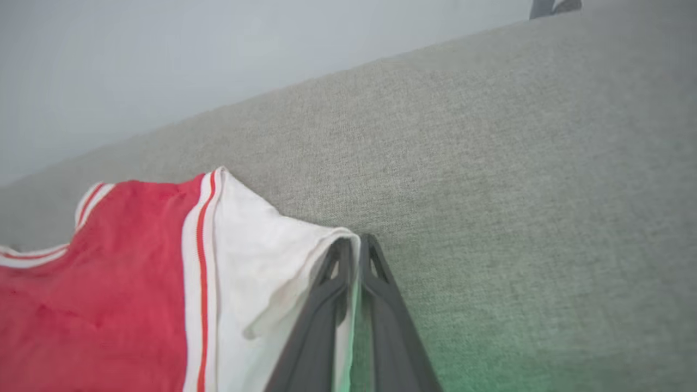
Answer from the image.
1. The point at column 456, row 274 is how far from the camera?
Approx. 12.0 centimetres
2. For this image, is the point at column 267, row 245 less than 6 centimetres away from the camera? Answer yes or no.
No
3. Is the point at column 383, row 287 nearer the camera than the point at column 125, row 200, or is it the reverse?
The point at column 383, row 287
